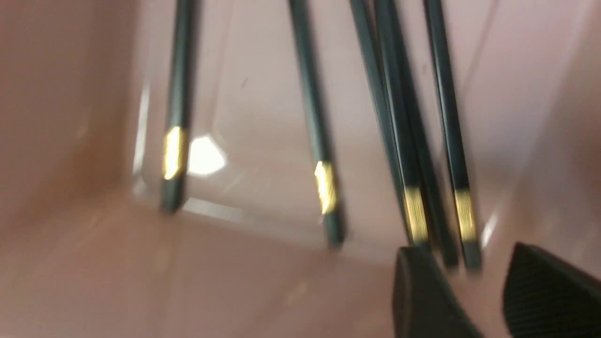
straight-line distance the surface at (153,104) to the surface at (506,14)	15.1 cm
camera-to-surface at (489,30) distance	16.8 cm
the surface at (487,45) depth (from camera)	17.0 cm
measured depth of the surface at (569,313)	8.9 cm
